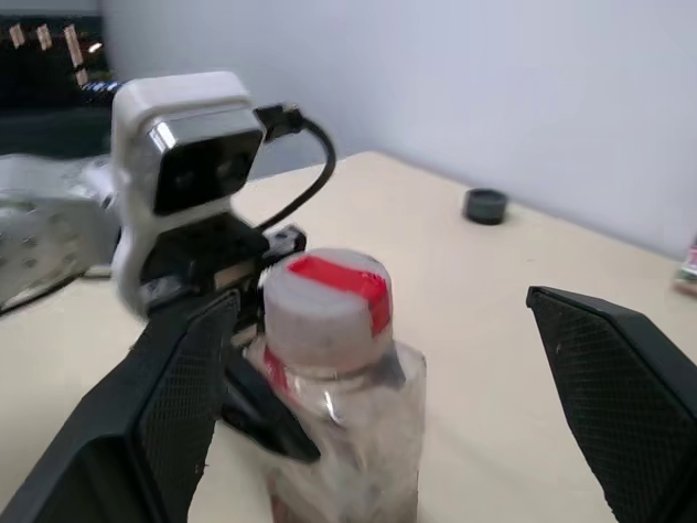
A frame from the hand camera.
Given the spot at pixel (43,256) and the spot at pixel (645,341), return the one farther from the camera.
The spot at pixel (43,256).
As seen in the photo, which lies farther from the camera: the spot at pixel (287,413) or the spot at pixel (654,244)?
The spot at pixel (654,244).
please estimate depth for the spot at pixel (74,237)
22.2 centimetres.
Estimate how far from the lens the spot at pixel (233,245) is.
18.1 centimetres.
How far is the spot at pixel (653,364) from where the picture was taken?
6.6 centimetres.
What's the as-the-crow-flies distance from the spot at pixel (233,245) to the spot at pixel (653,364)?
15.1 centimetres.
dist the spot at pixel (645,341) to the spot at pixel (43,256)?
25.2 centimetres.
